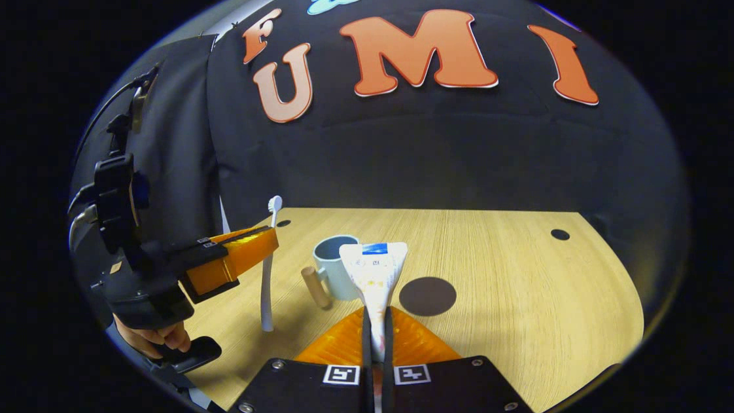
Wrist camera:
Okay, how far behind the toothpaste at column 374, row 272 does the point at column 319, row 323 sit?
Answer: That's about 12.4 centimeters.
So how far is the toothpaste at column 374, row 272 from the wooden handle at column 314, row 287?
Answer: That's roughly 16.0 centimeters.
How far is the point at column 471, row 150 from me, looking through this camera?
Answer: Estimated at 44.5 centimeters.
Estimate the real-world distance between the point at column 337, row 262 and the wooden desktop at column 509, row 304.
Answer: approx 26.2 centimeters
Depth to the wooden handle at column 314, row 287, please.
Answer: The depth is 25.8 centimeters.
depth from camera for the point at column 281, row 98
Answer: Approximately 57.4 centimeters.
